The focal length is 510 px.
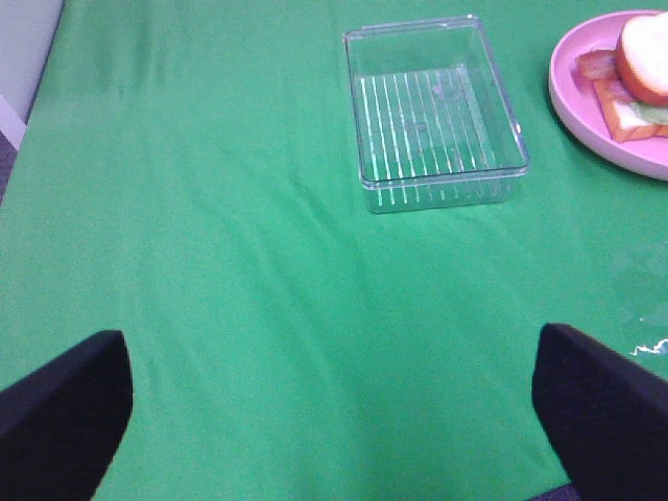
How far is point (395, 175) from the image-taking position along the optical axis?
0.461 metres

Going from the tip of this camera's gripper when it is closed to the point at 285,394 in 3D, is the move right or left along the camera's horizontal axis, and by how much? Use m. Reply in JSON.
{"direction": "left", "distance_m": 0.032}

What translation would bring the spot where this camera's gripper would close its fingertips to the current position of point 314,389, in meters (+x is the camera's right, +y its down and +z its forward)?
(-0.012, 0.082, 0.240)

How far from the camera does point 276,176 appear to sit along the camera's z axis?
1.532 ft

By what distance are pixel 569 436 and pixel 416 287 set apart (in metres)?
0.294

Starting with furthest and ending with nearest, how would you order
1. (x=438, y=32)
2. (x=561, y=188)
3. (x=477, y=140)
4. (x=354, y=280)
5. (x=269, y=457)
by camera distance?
(x=438, y=32) → (x=477, y=140) → (x=561, y=188) → (x=354, y=280) → (x=269, y=457)

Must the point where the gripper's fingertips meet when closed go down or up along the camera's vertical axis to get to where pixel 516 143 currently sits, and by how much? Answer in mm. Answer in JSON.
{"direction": "up", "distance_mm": 99}

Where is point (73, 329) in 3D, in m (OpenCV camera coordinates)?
(-0.197, 0.077, 0.396)

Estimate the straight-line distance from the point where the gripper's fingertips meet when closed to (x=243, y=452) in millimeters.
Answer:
256

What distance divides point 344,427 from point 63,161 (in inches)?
14.08

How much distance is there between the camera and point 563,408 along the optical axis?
0.109m

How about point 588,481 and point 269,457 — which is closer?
point 588,481

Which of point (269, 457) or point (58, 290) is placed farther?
point (58, 290)

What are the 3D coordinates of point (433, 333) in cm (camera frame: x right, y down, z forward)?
(7.5, 7.8, 37.9)

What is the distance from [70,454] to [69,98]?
1.721 feet

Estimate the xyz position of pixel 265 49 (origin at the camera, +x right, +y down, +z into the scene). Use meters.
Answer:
(-0.072, -0.194, 0.564)

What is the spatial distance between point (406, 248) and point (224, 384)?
0.174 m

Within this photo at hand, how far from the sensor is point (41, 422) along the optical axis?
0.086m

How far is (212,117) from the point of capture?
0.512 meters

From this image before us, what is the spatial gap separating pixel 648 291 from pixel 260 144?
0.345m

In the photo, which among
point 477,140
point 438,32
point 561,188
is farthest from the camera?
point 438,32

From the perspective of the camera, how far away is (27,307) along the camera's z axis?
0.408 metres

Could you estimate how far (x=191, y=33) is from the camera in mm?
585

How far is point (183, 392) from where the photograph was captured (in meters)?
0.365

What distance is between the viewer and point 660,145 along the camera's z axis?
45.7cm

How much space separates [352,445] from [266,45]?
0.420 metres

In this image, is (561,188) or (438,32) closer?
(561,188)
